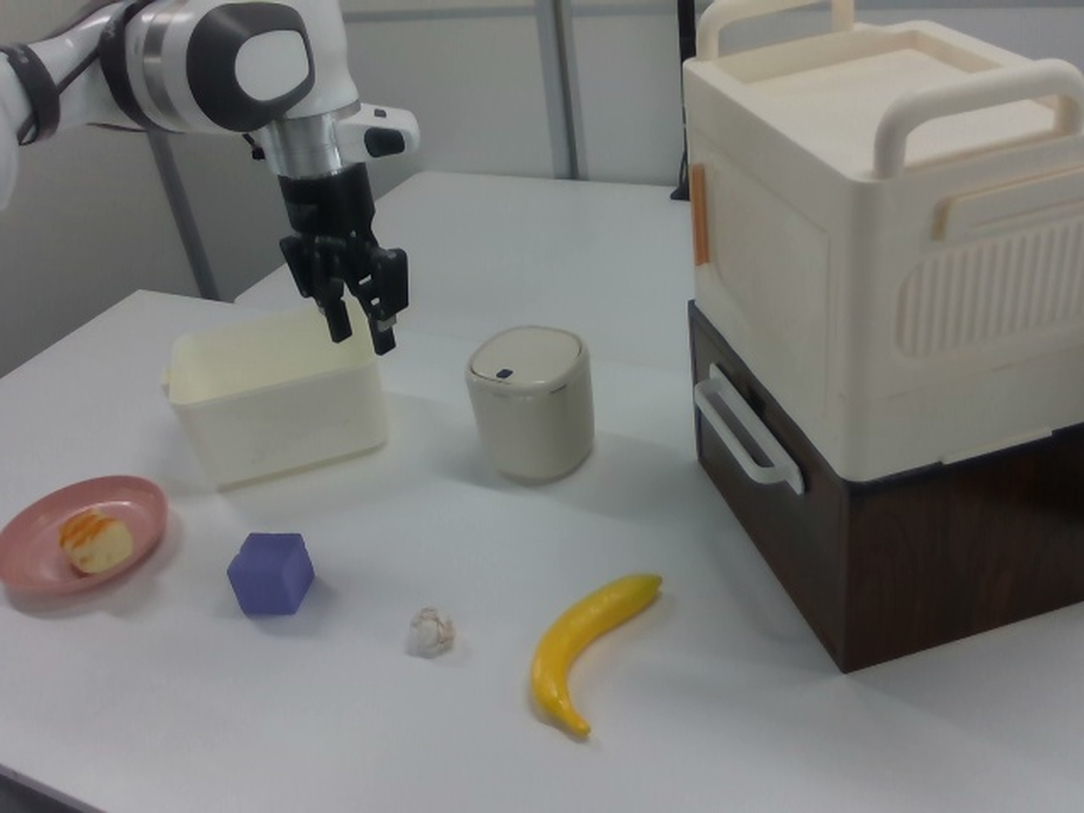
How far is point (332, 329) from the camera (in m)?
0.973
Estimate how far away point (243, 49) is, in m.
0.727
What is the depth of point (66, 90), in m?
0.750
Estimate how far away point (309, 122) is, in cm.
82.4
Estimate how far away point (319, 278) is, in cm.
93.5
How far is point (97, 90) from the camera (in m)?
0.769
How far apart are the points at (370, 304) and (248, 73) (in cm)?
24.1
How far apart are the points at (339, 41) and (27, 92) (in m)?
0.234
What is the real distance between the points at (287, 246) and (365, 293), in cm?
9.8
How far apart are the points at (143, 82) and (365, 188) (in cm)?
20.1
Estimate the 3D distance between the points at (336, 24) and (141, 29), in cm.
14.9
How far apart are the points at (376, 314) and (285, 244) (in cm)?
11.4
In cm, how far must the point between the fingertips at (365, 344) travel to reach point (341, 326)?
3.1
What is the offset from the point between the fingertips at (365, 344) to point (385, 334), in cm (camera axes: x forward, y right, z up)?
-3.7, 2.5, 0.7
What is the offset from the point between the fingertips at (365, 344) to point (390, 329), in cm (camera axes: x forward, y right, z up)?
-3.3, 2.9, 1.2
